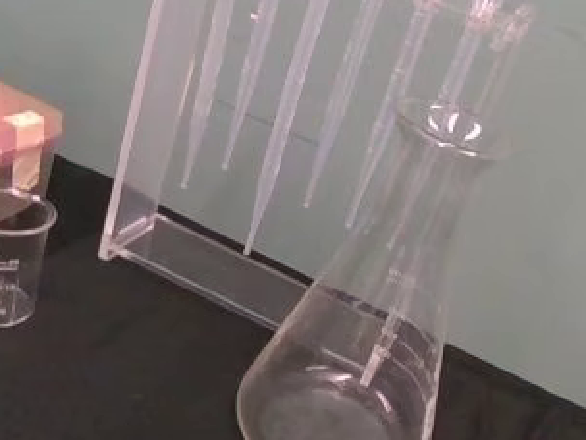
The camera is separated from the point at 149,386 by 32.9 cm.
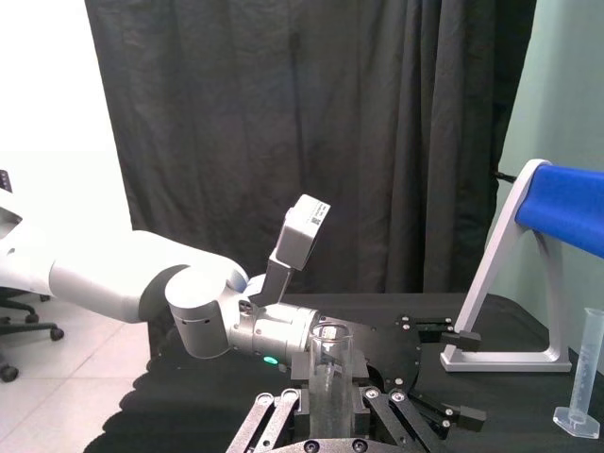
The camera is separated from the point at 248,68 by 112.3 cm.
